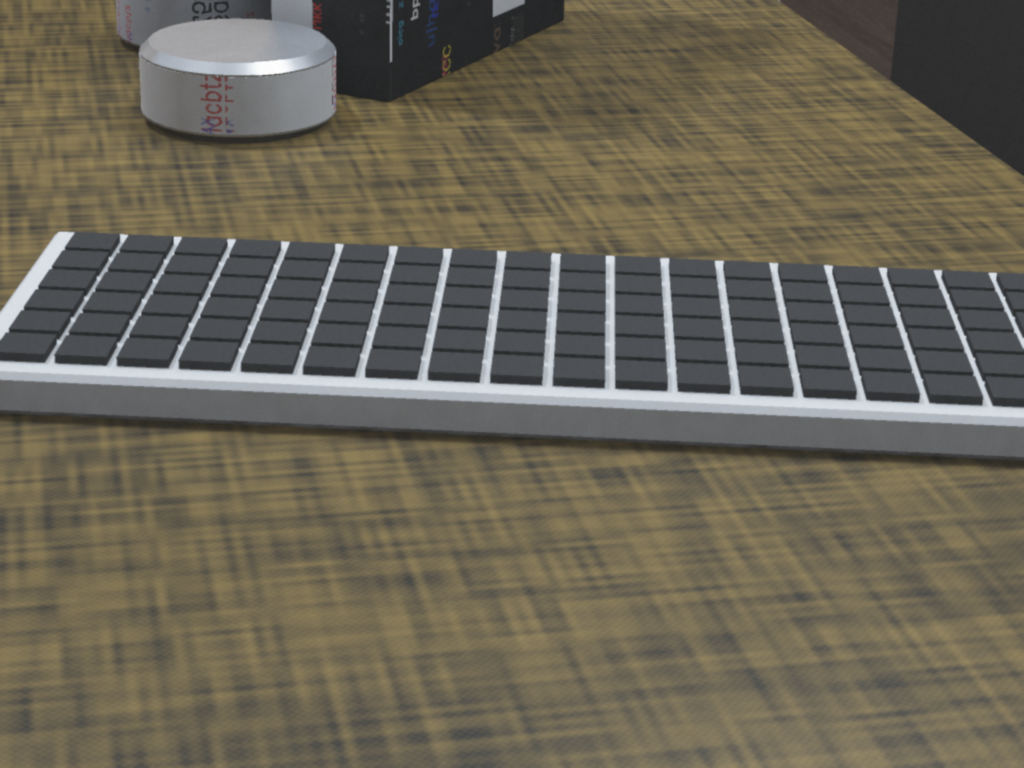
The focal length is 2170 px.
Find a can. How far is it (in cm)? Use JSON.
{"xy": [238, 80], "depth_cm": 90.6}
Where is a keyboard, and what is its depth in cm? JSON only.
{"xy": [519, 345], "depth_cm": 67.8}
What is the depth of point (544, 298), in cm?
71.7
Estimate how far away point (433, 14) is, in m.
1.01
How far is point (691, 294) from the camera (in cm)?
72.4
